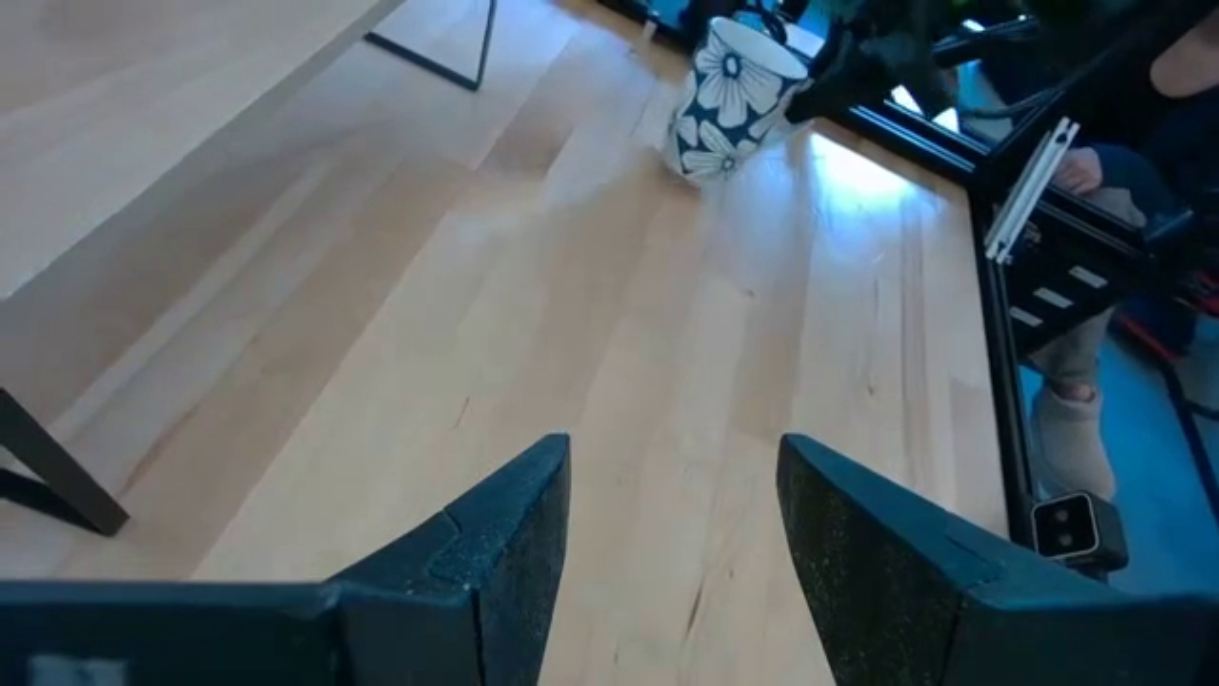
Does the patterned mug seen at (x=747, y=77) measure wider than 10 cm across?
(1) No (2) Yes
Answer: 1
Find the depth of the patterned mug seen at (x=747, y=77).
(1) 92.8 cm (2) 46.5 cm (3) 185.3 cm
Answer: 2
